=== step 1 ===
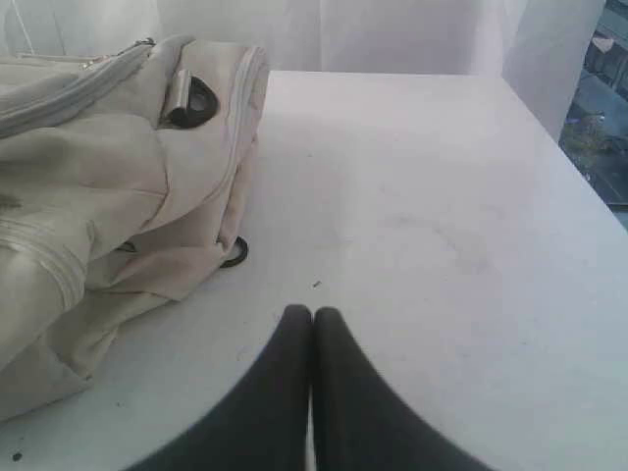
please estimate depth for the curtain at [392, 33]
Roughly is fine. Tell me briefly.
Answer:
72 cm from the camera.
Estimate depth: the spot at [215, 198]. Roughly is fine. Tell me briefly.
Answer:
About 34 cm.
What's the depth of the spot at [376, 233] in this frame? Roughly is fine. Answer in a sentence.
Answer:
That's 41 cm.
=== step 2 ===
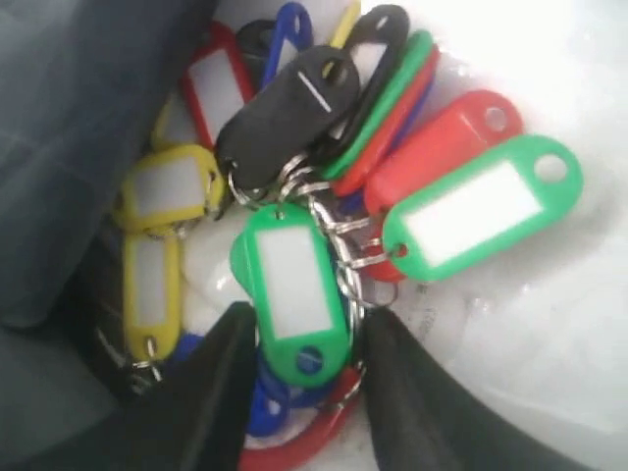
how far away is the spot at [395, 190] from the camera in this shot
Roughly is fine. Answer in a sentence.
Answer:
It's roughly 12 cm from the lens.
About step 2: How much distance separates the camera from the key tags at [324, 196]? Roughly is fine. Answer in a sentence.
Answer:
I'd estimate 13 cm.
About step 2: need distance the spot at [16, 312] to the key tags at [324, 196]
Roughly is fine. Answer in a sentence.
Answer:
It's about 9 cm.
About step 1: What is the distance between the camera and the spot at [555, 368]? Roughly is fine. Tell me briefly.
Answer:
Roughly 30 cm.
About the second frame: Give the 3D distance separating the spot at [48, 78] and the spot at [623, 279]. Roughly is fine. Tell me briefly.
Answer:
Roughly 15 cm.
